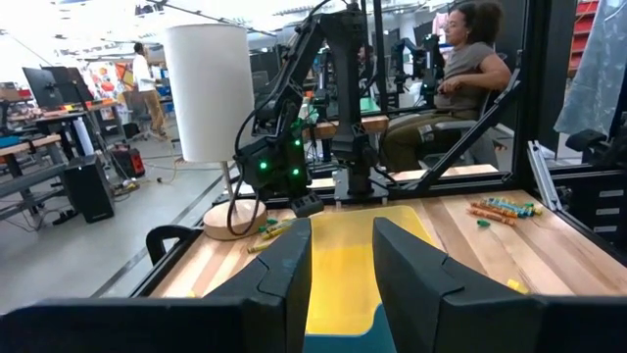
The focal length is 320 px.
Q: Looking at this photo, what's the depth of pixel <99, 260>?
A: 2482 millimetres.
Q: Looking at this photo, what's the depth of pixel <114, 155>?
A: 4131 millimetres.
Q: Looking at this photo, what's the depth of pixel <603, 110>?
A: 2136 millimetres.
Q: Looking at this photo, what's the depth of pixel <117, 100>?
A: 5203 millimetres.
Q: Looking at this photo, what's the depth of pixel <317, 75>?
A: 1926 millimetres.
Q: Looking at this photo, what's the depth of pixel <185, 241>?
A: 672 millimetres.
